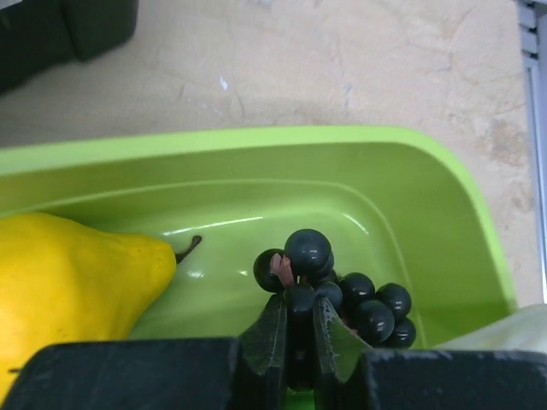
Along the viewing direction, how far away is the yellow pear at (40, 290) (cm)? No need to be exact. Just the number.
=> 13
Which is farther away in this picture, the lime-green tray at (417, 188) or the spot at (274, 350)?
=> lime-green tray at (417, 188)
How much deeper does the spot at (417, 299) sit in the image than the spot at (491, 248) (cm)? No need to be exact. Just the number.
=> 5
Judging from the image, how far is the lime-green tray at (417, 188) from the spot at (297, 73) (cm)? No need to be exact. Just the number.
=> 12
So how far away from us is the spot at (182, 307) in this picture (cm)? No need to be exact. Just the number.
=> 21
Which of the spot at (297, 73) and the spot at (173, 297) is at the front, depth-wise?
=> spot at (173, 297)
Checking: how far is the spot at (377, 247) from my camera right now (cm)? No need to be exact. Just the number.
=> 24
